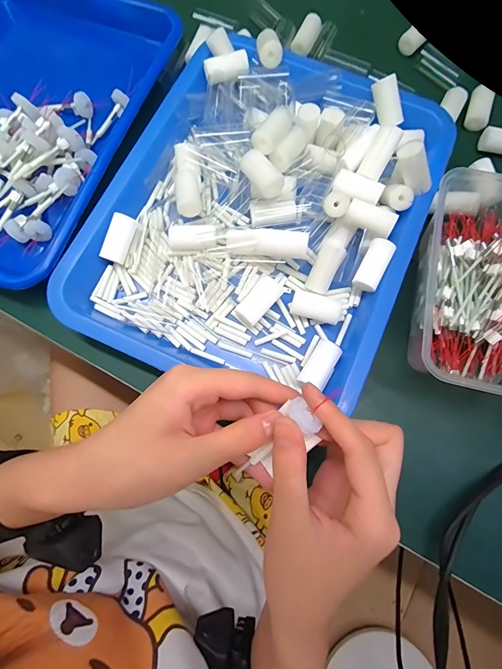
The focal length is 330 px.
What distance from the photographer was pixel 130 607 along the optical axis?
10.74 inches

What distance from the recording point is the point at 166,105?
307 mm

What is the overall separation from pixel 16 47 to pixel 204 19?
23.0 centimetres

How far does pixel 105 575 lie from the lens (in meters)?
0.298

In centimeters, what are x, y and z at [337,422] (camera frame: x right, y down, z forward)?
(4.6, 4.7, 17.5)

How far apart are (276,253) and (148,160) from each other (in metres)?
0.151

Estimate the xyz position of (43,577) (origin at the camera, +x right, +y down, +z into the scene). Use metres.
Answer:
(-0.186, 0.218, 0.292)

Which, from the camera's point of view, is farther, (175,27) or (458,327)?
(175,27)

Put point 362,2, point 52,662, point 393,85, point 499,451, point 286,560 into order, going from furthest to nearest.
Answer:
1. point 362,2
2. point 393,85
3. point 499,451
4. point 52,662
5. point 286,560

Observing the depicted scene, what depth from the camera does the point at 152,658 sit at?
0.235 m

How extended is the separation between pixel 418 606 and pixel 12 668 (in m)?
1.025

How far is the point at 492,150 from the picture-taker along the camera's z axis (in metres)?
0.322

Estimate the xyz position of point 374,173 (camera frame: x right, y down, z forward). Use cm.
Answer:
(10.6, -13.8, 28.0)

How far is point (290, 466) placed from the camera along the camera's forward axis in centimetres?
17.0

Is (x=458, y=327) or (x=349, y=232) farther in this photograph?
(x=349, y=232)

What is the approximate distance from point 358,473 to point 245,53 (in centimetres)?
37.0

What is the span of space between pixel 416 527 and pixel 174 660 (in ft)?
0.668

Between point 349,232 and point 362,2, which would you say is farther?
point 362,2

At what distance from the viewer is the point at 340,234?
28.4cm

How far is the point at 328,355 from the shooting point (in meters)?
0.258

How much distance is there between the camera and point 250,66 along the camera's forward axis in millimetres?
310

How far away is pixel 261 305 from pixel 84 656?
0.275 m

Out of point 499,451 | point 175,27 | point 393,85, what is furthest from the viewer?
point 175,27
